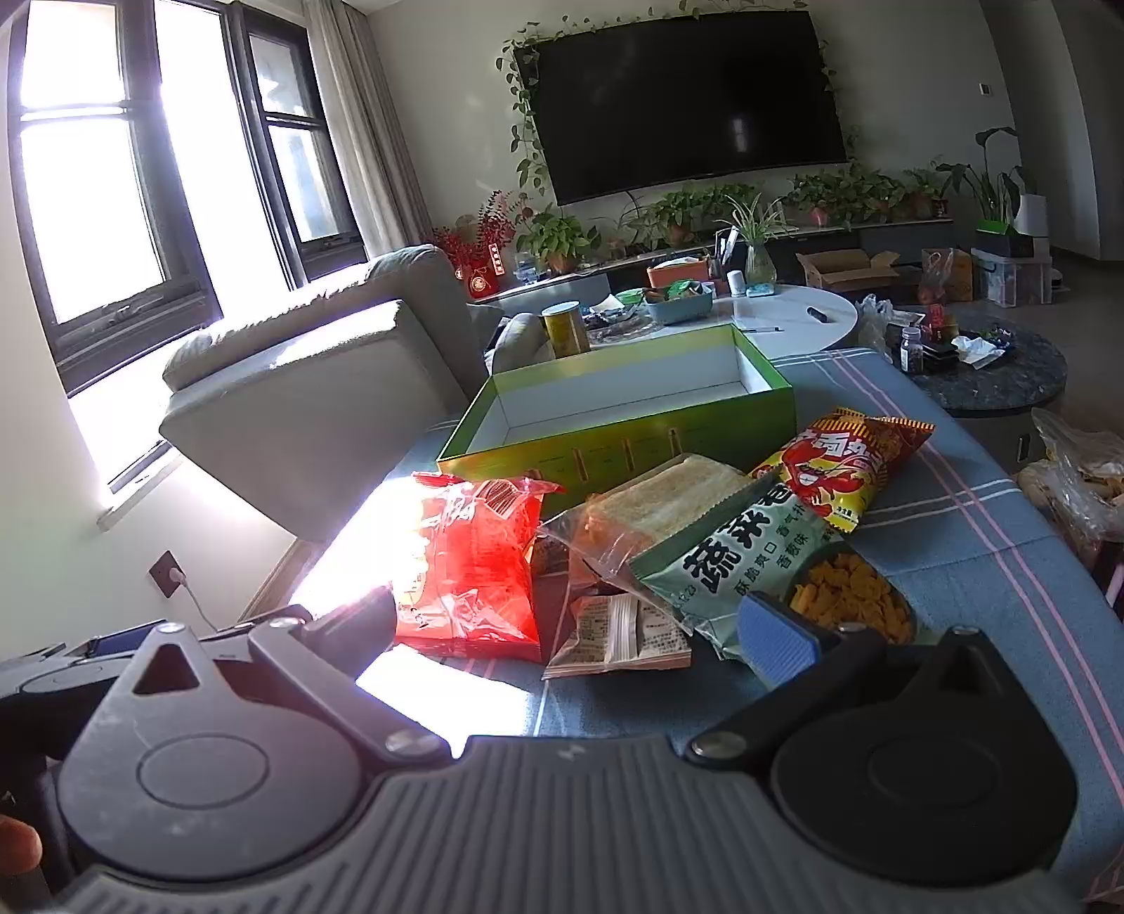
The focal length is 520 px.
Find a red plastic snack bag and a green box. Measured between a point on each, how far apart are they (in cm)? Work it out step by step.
Red plastic snack bag: pixel (462, 572), depth ≈ 29.3 cm
Green box: pixel (696, 379), depth ≈ 54.1 cm
Offset across the image ≈ 25.1 cm
Depth offset = 54.1 − 29.3 = 24.8 cm
Straight-line distance = √(offset across the image² + depth offset²) = √(25.1² + 24.8²) = 35.3 cm
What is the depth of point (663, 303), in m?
1.129
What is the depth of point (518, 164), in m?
2.329
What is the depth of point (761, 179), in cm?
225.6
